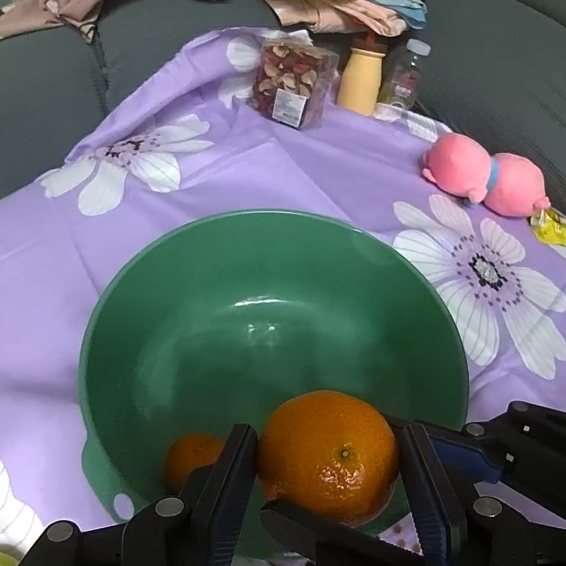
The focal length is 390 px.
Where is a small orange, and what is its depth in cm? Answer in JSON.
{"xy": [326, 446], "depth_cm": 10.3}
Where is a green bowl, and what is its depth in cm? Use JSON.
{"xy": [238, 313], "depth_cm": 27.3}
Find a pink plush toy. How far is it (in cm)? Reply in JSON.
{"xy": [458, 165], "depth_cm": 43.9}
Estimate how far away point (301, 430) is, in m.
0.107
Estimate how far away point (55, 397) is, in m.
0.197
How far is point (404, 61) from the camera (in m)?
0.526
